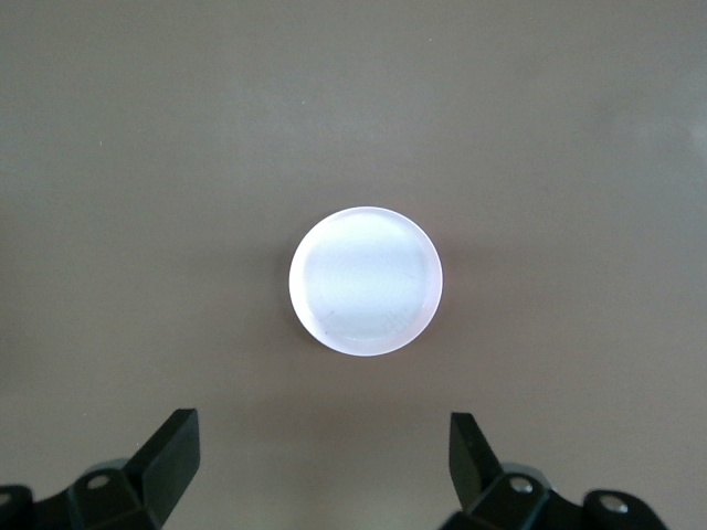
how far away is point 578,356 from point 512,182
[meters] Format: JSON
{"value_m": 0.245}
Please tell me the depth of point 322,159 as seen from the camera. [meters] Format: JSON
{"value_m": 0.501}
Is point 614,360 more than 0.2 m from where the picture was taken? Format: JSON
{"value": true}
